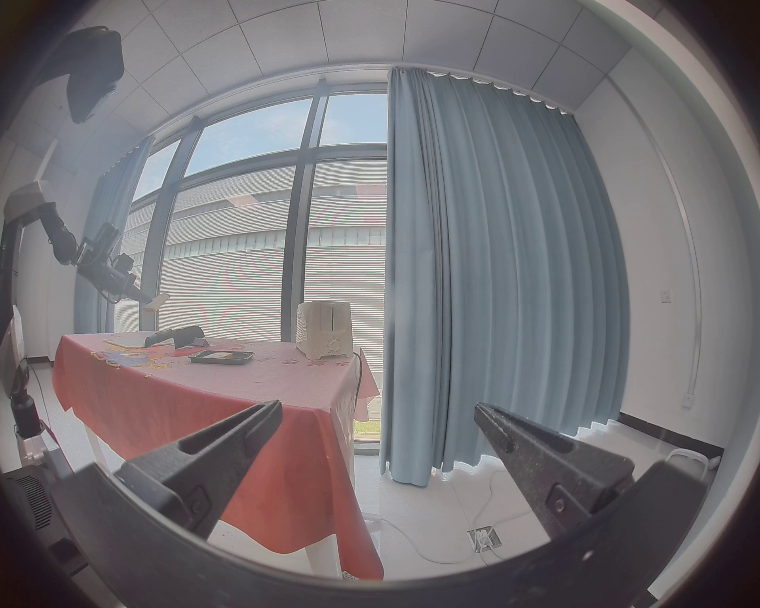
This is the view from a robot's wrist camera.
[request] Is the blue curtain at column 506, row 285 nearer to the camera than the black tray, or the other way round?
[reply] The black tray.
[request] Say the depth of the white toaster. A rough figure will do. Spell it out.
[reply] Fifty-six centimetres.
